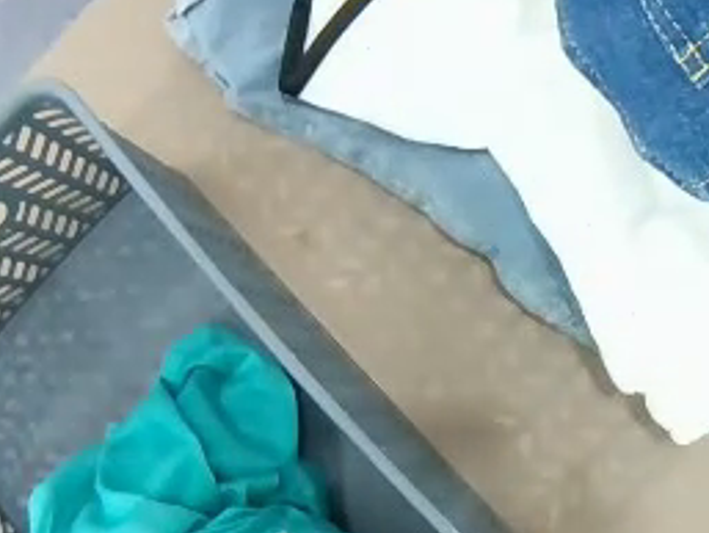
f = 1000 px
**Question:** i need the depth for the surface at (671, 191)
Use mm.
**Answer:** 402mm

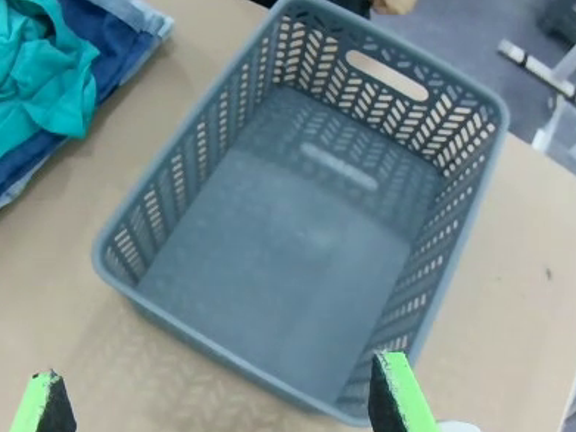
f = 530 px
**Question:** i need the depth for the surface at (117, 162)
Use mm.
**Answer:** 499mm

